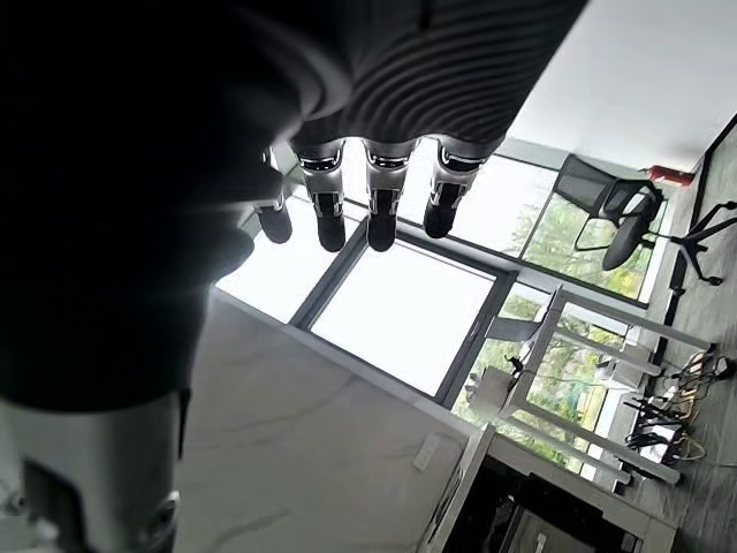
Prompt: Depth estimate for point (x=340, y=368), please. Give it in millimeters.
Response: 2075 millimeters

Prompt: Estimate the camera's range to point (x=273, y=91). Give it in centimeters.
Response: 5.2 centimeters

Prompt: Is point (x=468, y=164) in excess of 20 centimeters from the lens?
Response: no

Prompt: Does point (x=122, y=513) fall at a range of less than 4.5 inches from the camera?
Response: yes

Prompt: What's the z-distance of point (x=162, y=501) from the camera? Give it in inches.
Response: 2.5 inches

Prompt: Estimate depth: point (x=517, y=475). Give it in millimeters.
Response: 1383 millimeters

